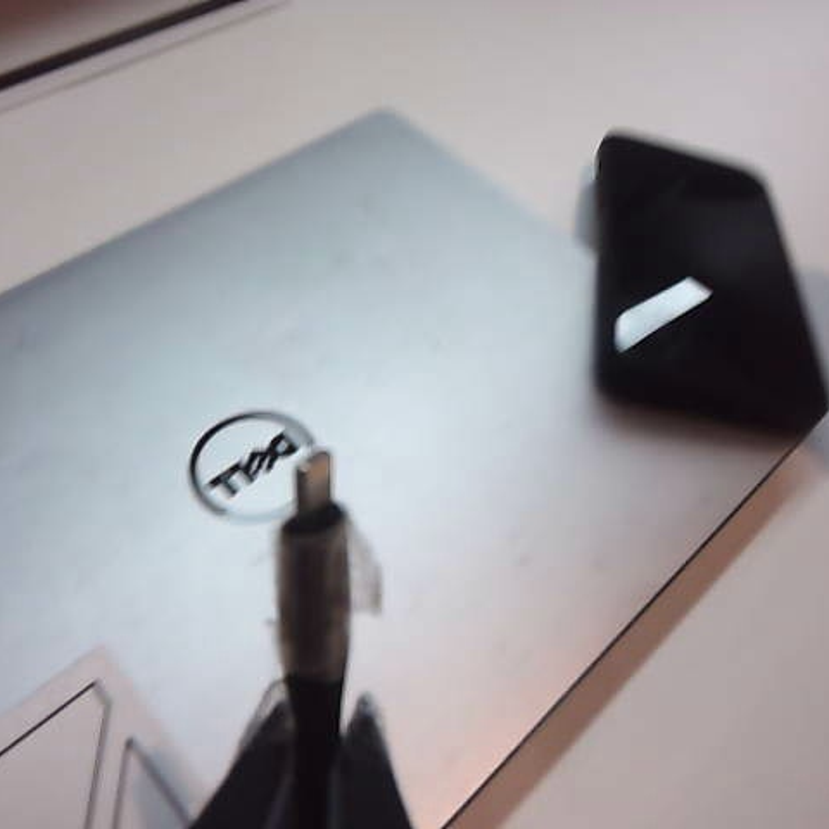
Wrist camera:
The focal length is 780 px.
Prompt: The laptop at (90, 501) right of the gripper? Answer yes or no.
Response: no

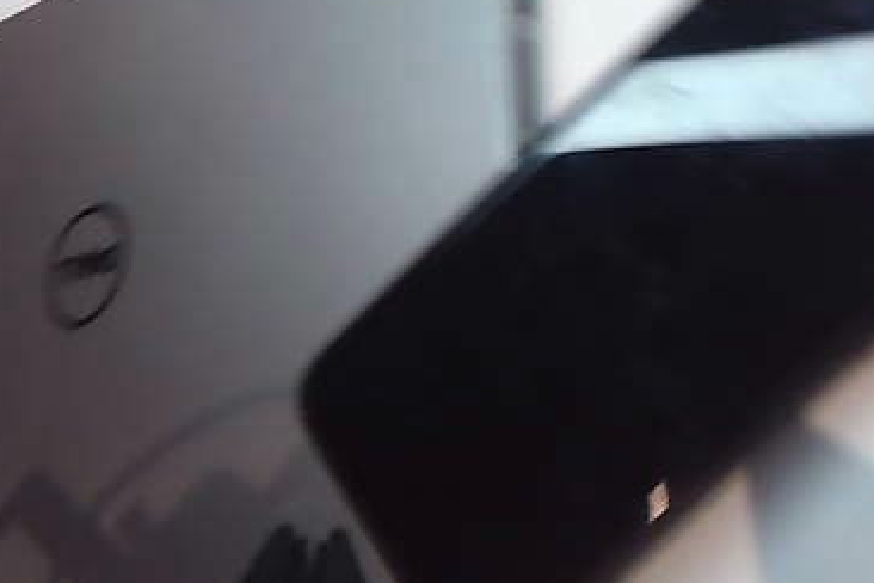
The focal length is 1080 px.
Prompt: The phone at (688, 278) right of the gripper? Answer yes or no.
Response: yes

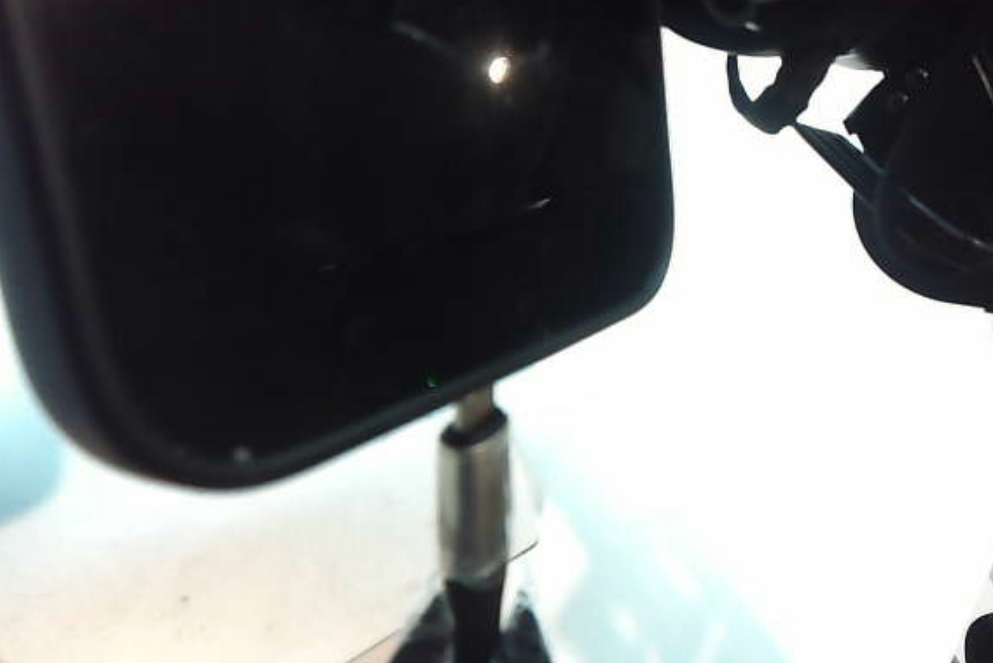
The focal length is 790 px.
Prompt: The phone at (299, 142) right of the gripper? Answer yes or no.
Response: no

